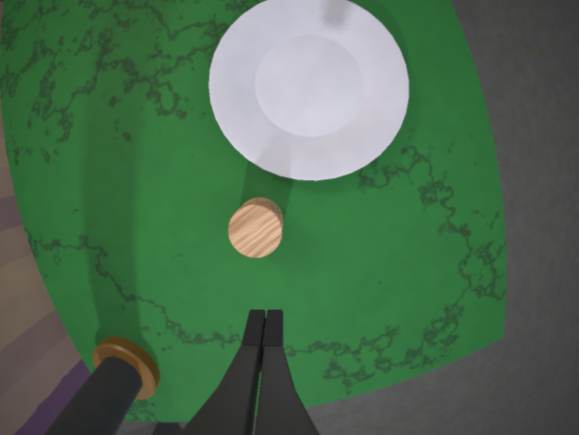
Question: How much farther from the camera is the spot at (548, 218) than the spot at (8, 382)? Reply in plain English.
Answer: How much farther the spot at (548, 218) is than the spot at (8, 382) from the camera: 94.0 centimetres.

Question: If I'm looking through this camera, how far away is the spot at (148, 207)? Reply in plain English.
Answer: From the lens, the spot at (148, 207) is about 26.4 centimetres away.

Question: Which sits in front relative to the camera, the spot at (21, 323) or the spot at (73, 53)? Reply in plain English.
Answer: From the camera's viewpoint, the closer of the spot at (21, 323) and the spot at (73, 53) is the spot at (73, 53).

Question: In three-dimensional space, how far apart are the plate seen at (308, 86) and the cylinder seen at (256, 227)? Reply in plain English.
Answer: Straight-line distance, the plate seen at (308, 86) to the cylinder seen at (256, 227): 13.0 centimetres.

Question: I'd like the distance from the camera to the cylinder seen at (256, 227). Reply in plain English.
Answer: The scene depth at the cylinder seen at (256, 227) is 22.1 centimetres.

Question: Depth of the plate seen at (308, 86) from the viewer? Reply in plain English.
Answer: From the lens, the plate seen at (308, 86) is about 24.0 centimetres away.

